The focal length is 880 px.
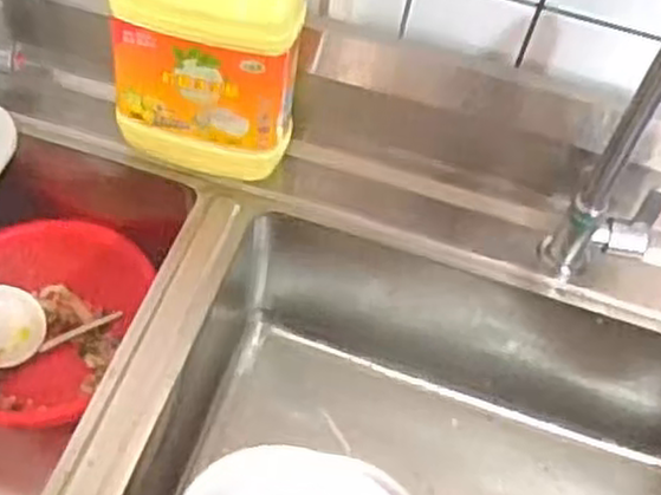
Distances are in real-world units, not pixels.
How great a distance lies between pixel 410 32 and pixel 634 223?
24.2 cm

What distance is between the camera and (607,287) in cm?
75.2

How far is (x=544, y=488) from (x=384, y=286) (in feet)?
0.80

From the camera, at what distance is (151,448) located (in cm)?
64.9

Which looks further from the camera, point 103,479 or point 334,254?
point 334,254

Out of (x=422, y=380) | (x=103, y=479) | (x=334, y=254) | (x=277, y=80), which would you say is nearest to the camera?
(x=103, y=479)

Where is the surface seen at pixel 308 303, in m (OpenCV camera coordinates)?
(-0.023, 0.052, 0.841)

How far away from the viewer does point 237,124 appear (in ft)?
2.30

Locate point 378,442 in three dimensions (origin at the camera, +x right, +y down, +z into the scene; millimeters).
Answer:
(44, 186, 858)

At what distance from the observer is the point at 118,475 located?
1.989ft

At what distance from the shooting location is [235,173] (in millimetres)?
739

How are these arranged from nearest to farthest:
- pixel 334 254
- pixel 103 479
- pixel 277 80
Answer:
1. pixel 103 479
2. pixel 277 80
3. pixel 334 254

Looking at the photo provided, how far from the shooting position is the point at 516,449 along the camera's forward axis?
0.86 metres

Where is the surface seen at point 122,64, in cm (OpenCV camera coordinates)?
(-16.9, -14.9, 69.4)

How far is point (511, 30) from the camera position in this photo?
2.376ft

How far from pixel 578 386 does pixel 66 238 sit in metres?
0.52

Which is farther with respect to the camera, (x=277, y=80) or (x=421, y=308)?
(x=421, y=308)

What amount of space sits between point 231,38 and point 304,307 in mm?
310

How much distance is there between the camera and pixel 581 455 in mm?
861

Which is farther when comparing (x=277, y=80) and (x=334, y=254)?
(x=334, y=254)

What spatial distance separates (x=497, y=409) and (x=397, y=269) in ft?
0.63

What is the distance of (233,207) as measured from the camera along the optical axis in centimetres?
74.5

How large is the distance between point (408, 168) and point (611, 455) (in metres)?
0.34
